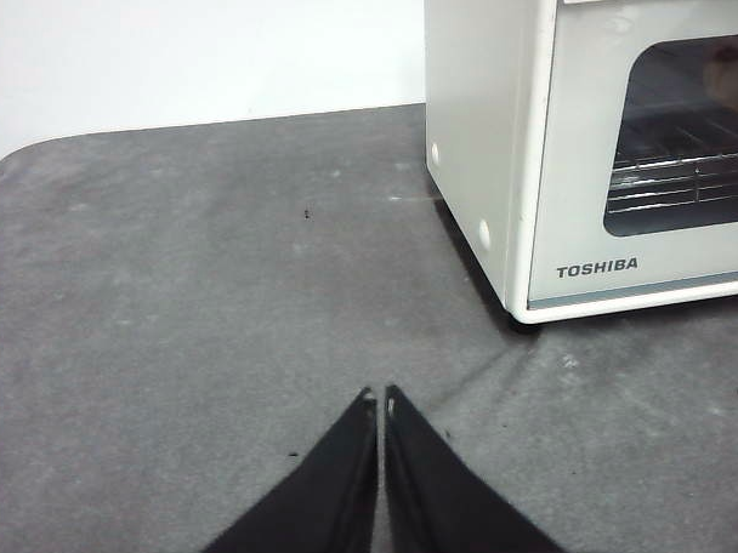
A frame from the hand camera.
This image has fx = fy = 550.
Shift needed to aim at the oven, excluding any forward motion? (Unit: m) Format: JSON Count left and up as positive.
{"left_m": -0.086, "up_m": 0.057}
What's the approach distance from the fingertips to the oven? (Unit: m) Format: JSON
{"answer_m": 0.118}
